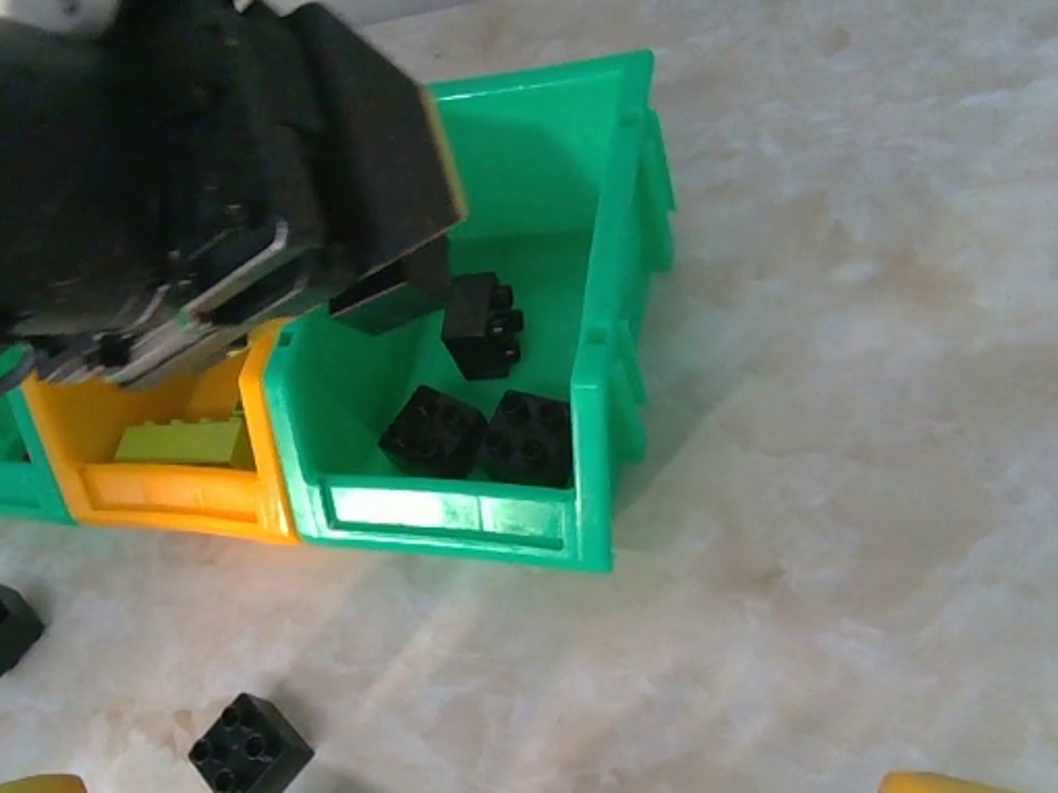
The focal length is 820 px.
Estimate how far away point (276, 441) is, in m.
0.293
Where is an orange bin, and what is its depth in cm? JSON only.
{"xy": [79, 420], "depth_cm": 34.9}
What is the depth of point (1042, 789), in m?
0.225
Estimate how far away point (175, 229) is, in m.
0.156
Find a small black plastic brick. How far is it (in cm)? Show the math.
Position in the image: (252, 756)
Edges: (215, 790), (285, 720)
Span in pixels = √((285 - 215)² + (790 - 720)²) = 99 px
Real span ≈ 3.4 cm
Distance from the camera = focal length × real span / span in pixels = 820 × 3.4 / 99 = 28.2 cm
